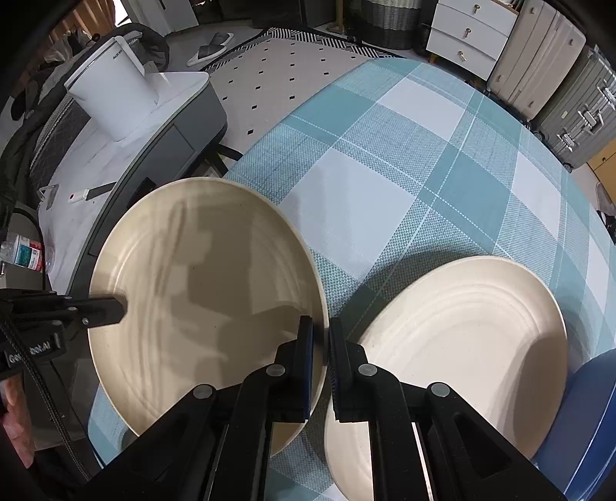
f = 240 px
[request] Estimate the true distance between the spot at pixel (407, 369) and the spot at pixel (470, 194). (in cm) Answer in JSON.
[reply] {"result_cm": 13.2}
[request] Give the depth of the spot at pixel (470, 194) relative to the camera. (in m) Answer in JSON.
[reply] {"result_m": 0.145}
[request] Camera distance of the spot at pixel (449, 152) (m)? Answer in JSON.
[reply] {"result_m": 0.153}
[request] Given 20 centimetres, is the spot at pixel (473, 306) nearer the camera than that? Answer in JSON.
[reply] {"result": true}
